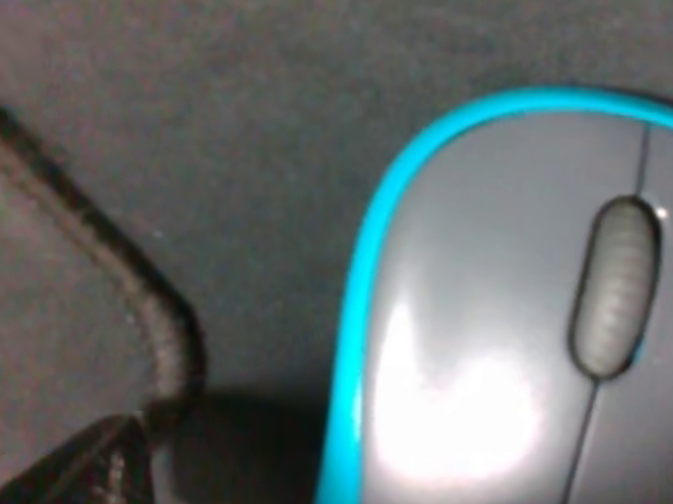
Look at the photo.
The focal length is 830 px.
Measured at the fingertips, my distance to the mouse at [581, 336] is 1.4 inches.
